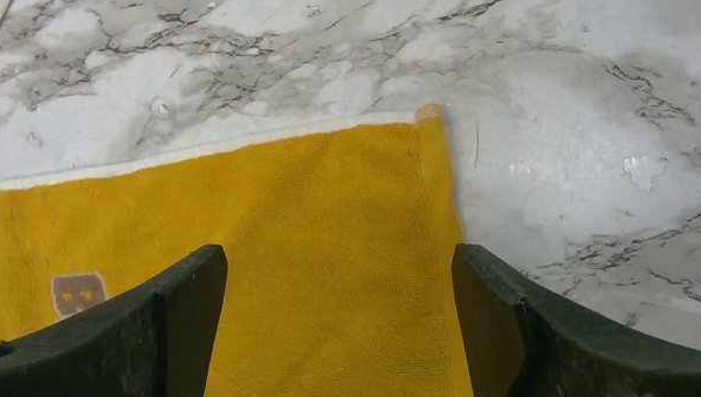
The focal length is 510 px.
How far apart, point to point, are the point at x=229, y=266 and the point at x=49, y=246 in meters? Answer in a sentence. It's about 0.12 metres.
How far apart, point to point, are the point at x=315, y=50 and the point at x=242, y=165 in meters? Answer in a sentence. It's about 0.07 metres.
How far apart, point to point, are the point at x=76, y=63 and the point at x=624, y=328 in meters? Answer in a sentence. It's about 0.30 metres.
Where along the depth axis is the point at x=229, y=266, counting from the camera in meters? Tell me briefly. Approximately 0.26 metres.
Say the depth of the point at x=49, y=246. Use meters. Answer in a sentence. The point at x=49, y=246 sits about 0.29 metres away.
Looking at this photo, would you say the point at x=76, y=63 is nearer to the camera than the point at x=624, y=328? No.
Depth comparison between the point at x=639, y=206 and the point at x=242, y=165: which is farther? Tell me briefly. Probably the point at x=242, y=165.
